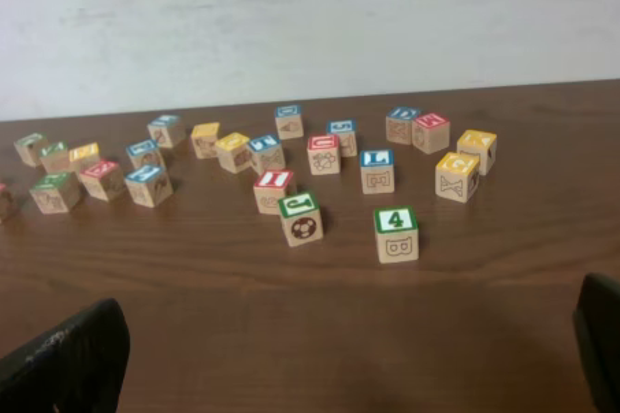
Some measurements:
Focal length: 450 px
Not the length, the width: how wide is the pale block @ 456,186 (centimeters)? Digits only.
3.6
